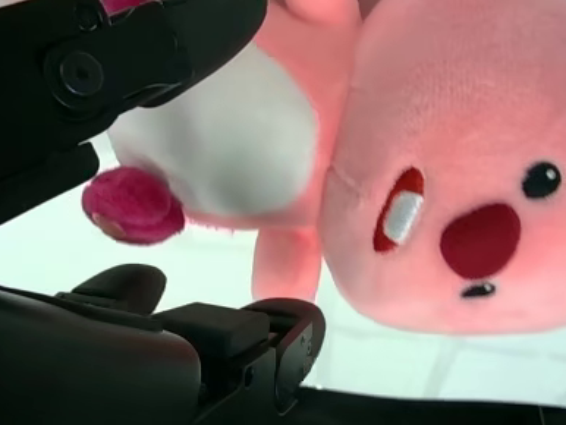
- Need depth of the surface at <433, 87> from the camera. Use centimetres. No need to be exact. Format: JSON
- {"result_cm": 15}
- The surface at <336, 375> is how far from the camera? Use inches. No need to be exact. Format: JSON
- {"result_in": 18}
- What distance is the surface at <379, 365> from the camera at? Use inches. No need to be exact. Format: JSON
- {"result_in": 17}
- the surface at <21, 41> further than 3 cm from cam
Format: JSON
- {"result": true}
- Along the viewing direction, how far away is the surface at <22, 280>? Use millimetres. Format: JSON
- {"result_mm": 410}
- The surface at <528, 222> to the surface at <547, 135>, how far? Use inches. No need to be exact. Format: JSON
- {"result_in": 1}
